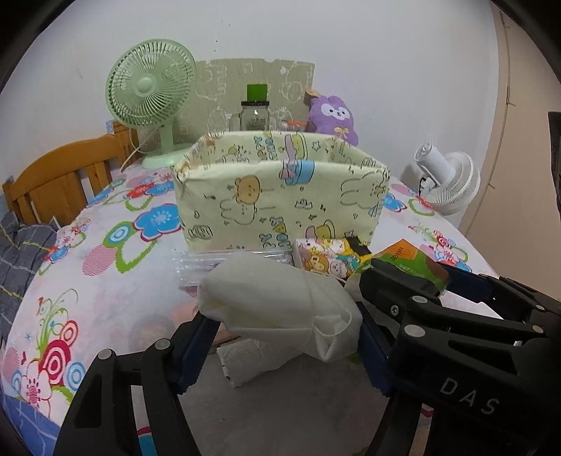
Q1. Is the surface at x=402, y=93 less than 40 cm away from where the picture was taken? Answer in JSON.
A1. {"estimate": false}

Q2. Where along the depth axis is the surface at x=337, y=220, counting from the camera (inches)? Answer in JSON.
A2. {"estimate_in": 7.9}

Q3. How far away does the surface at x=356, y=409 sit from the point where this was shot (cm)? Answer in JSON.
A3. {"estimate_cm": 10.7}

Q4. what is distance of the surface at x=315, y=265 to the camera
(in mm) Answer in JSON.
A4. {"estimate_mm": 180}

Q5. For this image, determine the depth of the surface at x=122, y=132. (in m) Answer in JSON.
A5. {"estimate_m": 0.453}

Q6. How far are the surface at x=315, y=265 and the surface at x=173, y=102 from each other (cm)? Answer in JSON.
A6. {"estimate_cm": 44.3}

